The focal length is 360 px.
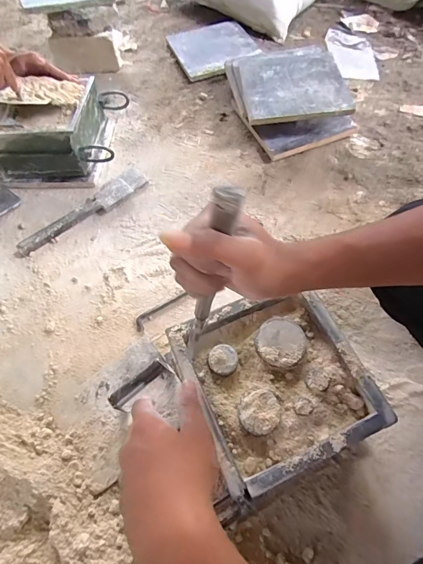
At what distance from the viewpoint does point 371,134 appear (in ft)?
2.994

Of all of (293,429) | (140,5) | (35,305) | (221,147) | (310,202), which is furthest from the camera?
(140,5)

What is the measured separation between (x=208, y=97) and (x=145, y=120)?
188 mm

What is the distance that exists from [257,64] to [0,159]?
2.198 ft

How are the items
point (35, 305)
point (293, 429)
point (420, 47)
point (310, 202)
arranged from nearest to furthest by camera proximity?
point (293, 429) < point (35, 305) < point (310, 202) < point (420, 47)

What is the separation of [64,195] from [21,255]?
0.176 m

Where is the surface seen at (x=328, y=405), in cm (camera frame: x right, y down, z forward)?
(16.4, 17.3, 50.1)

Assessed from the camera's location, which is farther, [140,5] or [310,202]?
[140,5]

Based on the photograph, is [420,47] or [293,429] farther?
[420,47]

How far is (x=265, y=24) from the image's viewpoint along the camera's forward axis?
1099mm

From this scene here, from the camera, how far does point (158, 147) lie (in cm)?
90.7

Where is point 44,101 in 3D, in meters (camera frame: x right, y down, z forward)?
(-0.361, -0.389, 0.769)

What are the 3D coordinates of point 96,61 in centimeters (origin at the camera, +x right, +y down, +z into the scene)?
(-33.1, -63.5, 102.9)

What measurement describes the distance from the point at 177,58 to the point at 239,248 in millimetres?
1047

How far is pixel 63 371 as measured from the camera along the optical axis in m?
0.643

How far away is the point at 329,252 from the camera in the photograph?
11.72 inches

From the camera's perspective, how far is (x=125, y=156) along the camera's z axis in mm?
898

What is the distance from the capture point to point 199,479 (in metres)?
0.230

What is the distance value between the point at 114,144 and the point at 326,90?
0.543m

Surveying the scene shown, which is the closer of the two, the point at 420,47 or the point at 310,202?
the point at 310,202

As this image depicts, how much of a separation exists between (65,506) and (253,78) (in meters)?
0.960

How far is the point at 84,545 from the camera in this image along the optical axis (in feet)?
1.614

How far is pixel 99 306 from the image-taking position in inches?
27.81
